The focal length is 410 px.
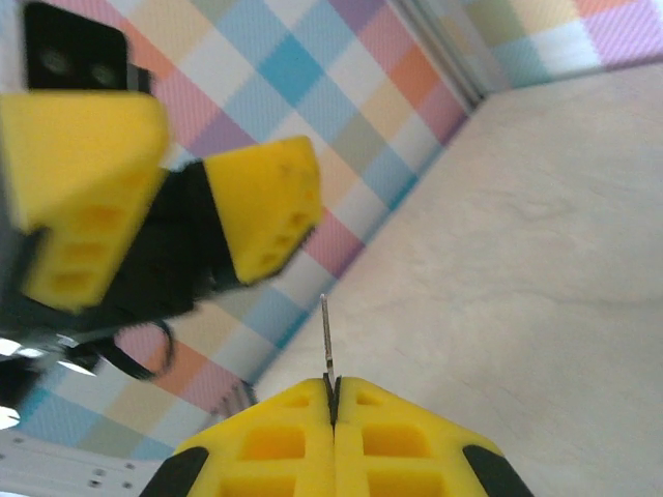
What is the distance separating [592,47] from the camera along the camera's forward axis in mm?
576

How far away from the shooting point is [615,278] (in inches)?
14.91

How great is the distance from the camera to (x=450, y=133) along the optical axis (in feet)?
2.76

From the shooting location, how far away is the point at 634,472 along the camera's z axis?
11.20 inches

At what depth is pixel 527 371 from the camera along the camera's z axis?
0.38 m

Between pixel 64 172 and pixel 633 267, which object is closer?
pixel 64 172

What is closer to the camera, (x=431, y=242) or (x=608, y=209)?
(x=608, y=209)

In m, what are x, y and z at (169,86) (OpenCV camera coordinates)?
(-0.243, -0.253, 0.624)

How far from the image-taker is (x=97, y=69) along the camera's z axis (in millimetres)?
167

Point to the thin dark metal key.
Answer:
(326, 342)

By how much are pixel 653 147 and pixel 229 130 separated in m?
0.57

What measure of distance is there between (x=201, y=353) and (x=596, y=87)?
75.4cm

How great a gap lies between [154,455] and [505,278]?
67.8 centimetres

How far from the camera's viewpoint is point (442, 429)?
0.07 metres

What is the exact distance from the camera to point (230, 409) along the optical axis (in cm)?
72.3

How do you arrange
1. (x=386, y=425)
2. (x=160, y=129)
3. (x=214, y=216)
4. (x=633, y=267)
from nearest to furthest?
(x=386, y=425) → (x=160, y=129) → (x=214, y=216) → (x=633, y=267)

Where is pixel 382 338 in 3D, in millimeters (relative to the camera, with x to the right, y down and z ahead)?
(77, 121, 558)

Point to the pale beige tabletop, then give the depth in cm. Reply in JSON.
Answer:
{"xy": [539, 259], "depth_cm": 45.5}

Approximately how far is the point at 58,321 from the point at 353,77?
0.71m
